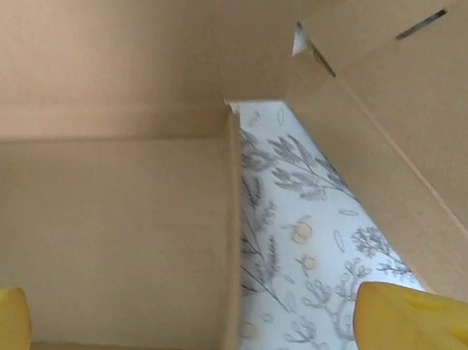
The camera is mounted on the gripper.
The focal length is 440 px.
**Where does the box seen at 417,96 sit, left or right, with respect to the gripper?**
Right.

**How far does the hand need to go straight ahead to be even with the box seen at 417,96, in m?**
0.197 metres.

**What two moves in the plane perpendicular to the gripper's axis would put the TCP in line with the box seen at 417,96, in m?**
0.150 metres to the right, then 0.023 metres down.

